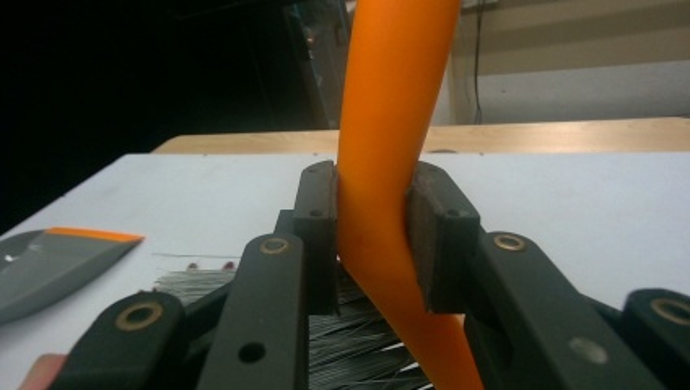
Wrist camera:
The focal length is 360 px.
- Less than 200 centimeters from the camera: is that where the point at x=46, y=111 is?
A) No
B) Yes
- B) Yes
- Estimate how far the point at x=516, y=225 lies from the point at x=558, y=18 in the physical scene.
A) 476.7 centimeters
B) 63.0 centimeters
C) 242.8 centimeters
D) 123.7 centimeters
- D) 123.7 centimeters
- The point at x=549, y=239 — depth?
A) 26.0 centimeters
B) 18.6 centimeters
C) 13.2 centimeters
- A) 26.0 centimeters
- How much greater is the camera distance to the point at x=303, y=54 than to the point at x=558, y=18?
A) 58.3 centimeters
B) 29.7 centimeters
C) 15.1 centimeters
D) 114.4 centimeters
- B) 29.7 centimeters
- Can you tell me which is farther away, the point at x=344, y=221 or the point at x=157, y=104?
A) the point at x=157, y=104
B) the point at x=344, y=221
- A) the point at x=157, y=104
